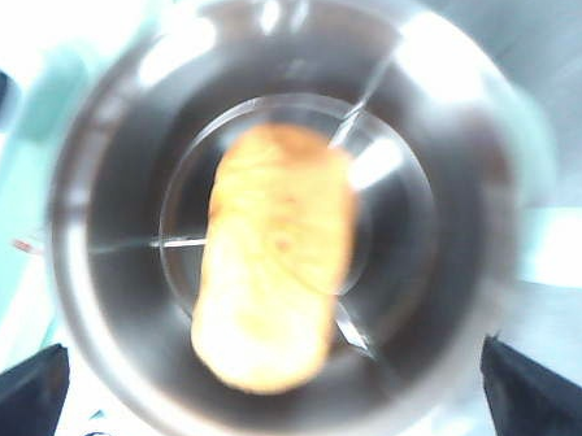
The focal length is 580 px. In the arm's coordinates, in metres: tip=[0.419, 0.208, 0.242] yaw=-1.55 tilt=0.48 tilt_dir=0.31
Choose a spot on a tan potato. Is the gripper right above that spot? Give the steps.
Tan potato: at (273, 254)
Where the gripper would land: (307, 329)
Offset right in the picture ≈ -0.010 m
Offset up in the picture ≈ 0.025 m
Picture right, in the arm's axes = (cos(yaw), sin(yaw)) = (cos(-1.55), sin(-1.55)) = (0.021, -1.000)
Picture up, in the arm's axes = (-sin(yaw), cos(yaw)) = (1.000, 0.021)
Move = offset right * picture right + offset up * picture up = -0.010 * (0.021, -1.000) + 0.025 * (1.000, 0.021) = (0.025, 0.011) m
Target = tip + move = (0.419, 0.208) + (0.025, 0.011) = (0.444, 0.219) m
Distance to move = sqrt(0.025^2 + 0.011^2) = 0.027 m
Lined up (within 0.02 m)? 0.027 >= 0.02, so no
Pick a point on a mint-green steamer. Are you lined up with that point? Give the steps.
Mint-green steamer: at (108, 235)
Where the gripper would land: (307, 329)
Offset right in the picture ≈ -0.070 m
Offset up in the picture ≈ 0.031 m
Picture right, in the arm's axes = (cos(yaw), sin(yaw)) = (cos(-1.55), sin(-1.55)) = (0.021, -1.000)
Picture up, in the arm's axes = (-sin(yaw), cos(yaw)) = (1.000, 0.021)
Move = offset right * picture right + offset up * picture up = -0.070 * (0.021, -1.000) + 0.031 * (1.000, 0.021) = (0.030, 0.071) m
Target = tip + move = (0.419, 0.208) + (0.030, 0.071) = (0.449, 0.279) m
Distance to move = sqrt(0.030^2 + 0.071^2) = 0.077 m
Lined up (within 0.02 m)? 0.077 >= 0.02, so no
